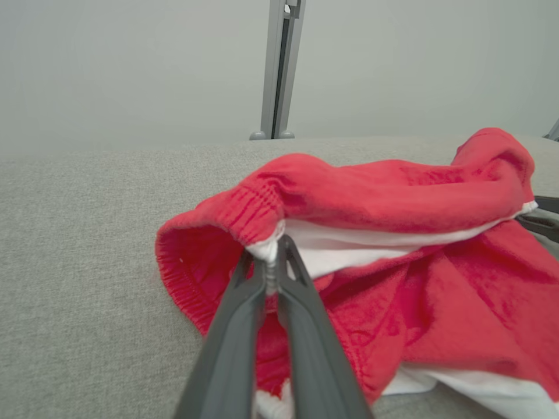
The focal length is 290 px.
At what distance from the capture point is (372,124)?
77.5 centimetres

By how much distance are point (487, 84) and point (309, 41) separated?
1.801ft

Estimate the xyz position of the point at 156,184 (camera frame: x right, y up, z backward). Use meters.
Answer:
(-0.107, 0.022, -0.251)

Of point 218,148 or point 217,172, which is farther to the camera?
point 218,148

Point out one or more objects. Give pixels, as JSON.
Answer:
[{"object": "shorts", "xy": [404, 192]}]

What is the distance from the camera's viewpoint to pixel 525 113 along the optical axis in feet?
2.97

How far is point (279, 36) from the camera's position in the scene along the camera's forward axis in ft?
1.92

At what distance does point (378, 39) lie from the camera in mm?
638

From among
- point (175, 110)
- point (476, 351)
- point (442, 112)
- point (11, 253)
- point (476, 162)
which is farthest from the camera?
point (442, 112)

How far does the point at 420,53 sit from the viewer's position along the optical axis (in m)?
0.69

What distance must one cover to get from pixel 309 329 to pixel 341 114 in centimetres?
73.2

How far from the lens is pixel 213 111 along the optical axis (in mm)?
635

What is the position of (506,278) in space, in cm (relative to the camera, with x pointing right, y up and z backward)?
(13.7, -4.2, -16.9)

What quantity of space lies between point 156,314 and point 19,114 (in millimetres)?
611

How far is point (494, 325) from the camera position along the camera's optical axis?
0.13 meters

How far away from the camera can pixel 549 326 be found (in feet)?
0.47

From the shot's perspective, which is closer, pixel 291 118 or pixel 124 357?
pixel 124 357

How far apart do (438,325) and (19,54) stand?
692 mm
